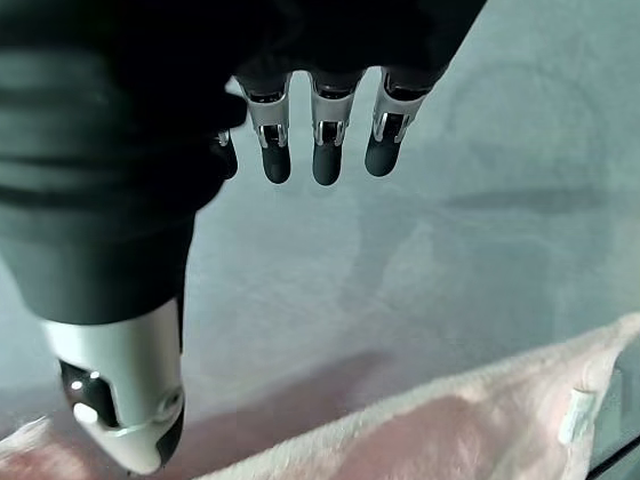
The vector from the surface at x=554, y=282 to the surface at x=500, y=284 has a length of 8 centimeters.
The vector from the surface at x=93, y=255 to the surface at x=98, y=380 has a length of 3 centimeters.
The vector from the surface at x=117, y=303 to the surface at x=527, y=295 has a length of 41 centimeters.
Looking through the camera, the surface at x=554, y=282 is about 40 centimeters away.
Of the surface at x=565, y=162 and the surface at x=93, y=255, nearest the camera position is the surface at x=93, y=255.
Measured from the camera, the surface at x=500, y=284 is 37 centimeters away.
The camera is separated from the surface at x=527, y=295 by 38 centimeters.
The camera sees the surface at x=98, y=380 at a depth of 7 centimeters.
